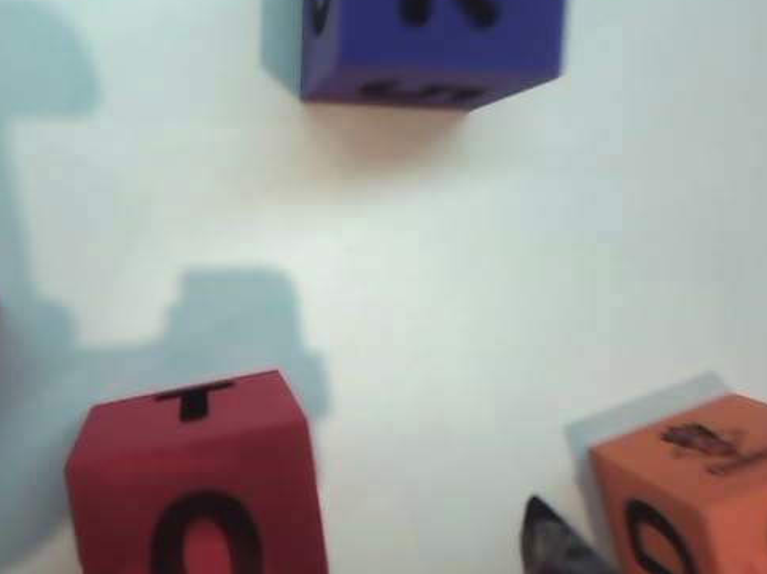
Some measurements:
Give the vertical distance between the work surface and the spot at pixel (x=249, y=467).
5.0 centimeters
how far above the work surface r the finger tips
10.5 centimeters
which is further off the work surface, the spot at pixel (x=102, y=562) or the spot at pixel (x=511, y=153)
the spot at pixel (x=102, y=562)
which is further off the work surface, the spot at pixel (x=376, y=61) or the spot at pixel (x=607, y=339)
the spot at pixel (x=376, y=61)
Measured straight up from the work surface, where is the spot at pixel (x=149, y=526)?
5.0 centimeters
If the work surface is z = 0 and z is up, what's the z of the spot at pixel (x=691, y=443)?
2.0 centimeters
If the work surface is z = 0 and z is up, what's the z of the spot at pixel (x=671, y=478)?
3.3 centimeters
